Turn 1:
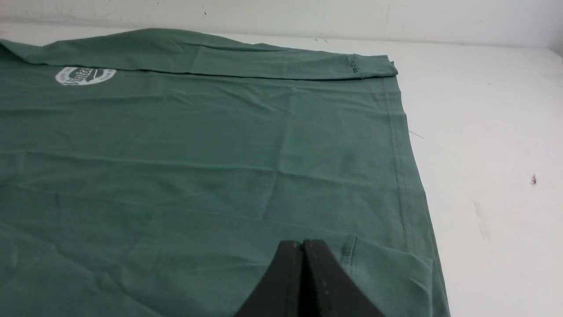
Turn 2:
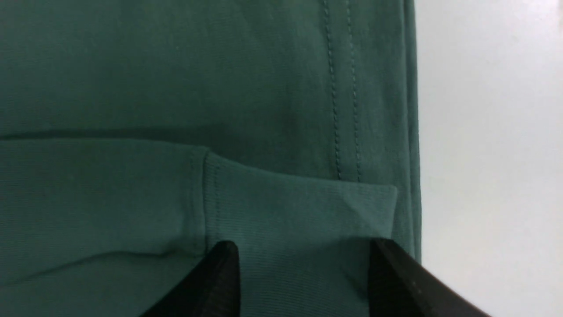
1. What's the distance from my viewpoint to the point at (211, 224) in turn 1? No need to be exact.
About 13 inches
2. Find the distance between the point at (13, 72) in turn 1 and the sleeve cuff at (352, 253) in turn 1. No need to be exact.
About 22 inches
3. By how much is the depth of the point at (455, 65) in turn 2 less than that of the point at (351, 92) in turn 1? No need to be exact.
17 inches
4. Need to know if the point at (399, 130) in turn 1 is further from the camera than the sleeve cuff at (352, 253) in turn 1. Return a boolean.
True
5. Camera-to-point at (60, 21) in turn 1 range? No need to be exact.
About 31 inches
